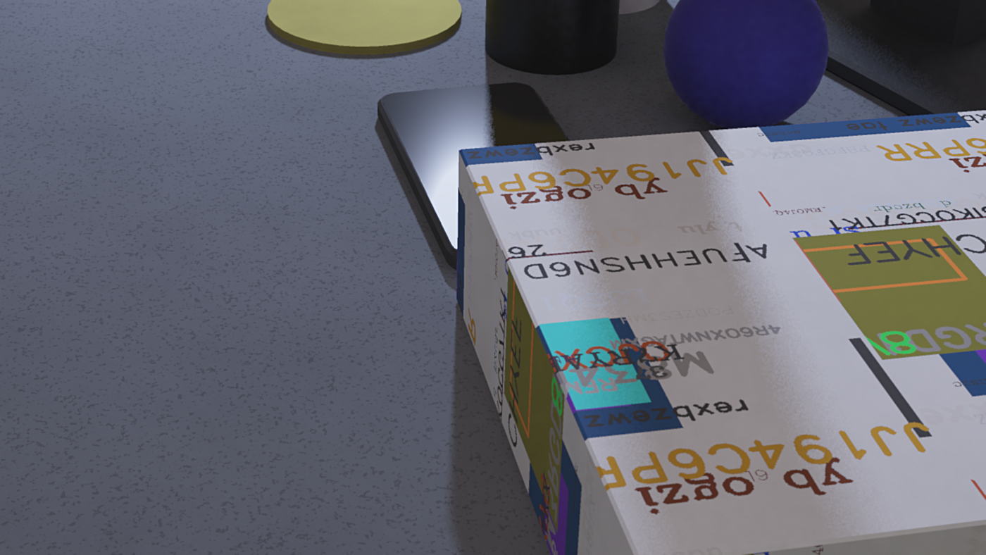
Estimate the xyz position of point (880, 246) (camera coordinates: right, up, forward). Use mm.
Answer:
(114, 9, 499)

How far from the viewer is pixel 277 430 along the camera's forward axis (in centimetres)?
51.2

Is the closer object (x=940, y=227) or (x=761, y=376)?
(x=761, y=376)

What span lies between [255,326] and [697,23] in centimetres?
22.3

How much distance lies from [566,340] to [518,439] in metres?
0.054

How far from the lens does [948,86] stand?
718 millimetres

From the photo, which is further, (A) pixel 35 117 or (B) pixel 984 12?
(B) pixel 984 12

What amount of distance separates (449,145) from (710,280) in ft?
0.677

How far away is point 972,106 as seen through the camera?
702 millimetres

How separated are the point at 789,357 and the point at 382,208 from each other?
0.748ft

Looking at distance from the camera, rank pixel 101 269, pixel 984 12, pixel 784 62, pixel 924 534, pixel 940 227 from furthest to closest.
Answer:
pixel 984 12 > pixel 784 62 > pixel 101 269 > pixel 940 227 > pixel 924 534

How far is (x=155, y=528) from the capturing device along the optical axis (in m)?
0.471

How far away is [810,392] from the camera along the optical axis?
1.420 feet

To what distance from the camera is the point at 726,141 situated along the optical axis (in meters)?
0.558

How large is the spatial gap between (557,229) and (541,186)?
0.028 metres

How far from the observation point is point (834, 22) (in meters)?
0.779

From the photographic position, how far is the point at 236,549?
0.464 m

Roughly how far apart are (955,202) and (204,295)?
250 mm

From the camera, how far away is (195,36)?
30.41 inches

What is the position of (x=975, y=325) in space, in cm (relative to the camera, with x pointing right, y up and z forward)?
(13.2, -1.3, 46.3)

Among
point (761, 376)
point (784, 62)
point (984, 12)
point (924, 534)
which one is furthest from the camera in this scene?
point (984, 12)

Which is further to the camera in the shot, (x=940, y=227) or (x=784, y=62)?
(x=784, y=62)

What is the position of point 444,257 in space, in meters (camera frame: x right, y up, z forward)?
(-0.017, 0.007, 0.600)
